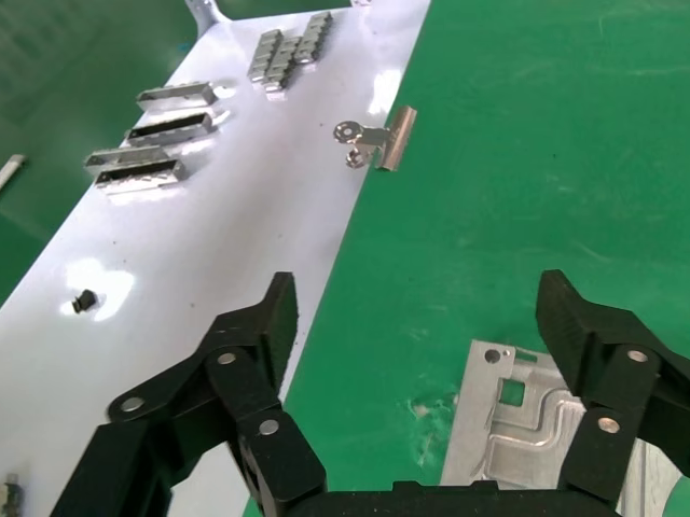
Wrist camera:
Measured from the camera, point <516, 271> is 11.9in away.
Relative to the camera, point <293, 157> sits at a depth of 25.4in.
From the viewpoint of this photo, point <45, 358> is 22.9in away.
Along the camera's viewing axis, point <514, 389> is 10.1in out.
